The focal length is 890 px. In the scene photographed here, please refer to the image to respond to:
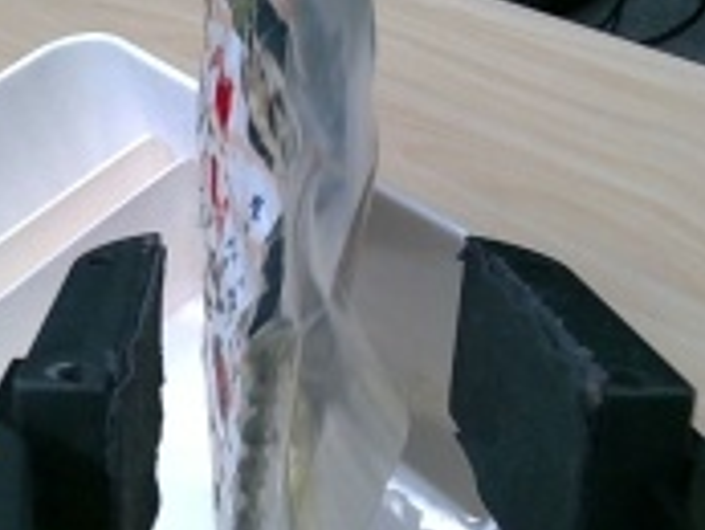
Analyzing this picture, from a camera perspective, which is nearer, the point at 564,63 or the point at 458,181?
the point at 458,181

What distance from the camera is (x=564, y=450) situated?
0.256 feet

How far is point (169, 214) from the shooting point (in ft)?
1.03

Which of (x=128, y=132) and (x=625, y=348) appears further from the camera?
(x=128, y=132)

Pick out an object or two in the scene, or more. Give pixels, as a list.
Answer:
- snack bag (287, 222)

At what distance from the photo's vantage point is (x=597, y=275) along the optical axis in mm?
344

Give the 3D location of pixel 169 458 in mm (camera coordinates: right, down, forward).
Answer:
(-64, 67, 305)

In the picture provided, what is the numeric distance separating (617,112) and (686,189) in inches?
2.03

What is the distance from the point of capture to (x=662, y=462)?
0.248 ft

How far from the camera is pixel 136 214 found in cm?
30.7

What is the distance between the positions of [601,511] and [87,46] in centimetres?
28.8

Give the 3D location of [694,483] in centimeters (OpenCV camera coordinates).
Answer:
(2.6, 1.7, 7.4)

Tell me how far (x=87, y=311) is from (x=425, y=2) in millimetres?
417

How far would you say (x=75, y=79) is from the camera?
0.33 meters

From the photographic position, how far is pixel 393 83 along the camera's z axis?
1.409ft

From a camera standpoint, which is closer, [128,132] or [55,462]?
[55,462]

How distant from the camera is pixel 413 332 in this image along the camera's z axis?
281 mm

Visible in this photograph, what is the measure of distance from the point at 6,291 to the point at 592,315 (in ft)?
0.84
